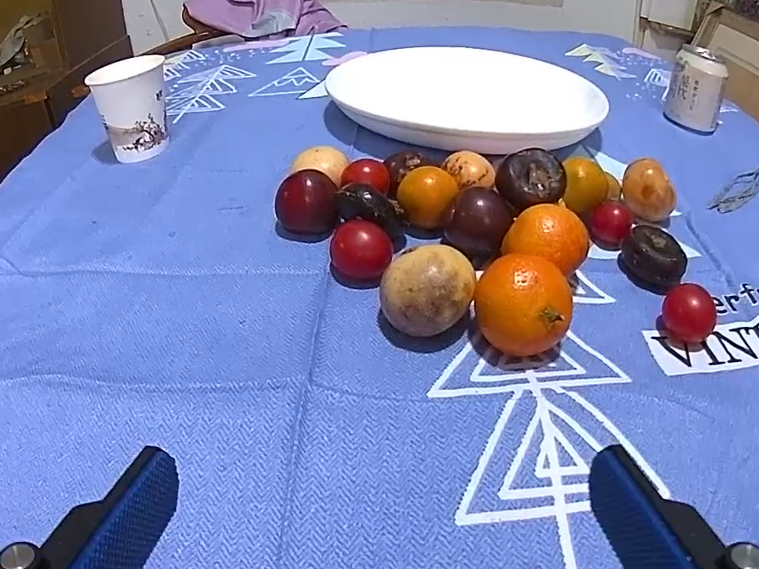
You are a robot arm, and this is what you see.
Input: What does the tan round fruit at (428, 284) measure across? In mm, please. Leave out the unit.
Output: 42
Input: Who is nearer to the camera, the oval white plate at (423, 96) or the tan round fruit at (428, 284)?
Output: tan round fruit
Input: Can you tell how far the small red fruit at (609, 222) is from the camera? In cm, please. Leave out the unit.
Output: 28.1
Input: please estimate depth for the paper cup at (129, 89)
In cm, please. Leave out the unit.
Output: 34.4
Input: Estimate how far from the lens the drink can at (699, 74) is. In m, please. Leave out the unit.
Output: 0.404
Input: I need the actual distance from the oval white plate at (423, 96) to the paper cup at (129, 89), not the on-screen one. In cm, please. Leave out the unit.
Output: 27.3
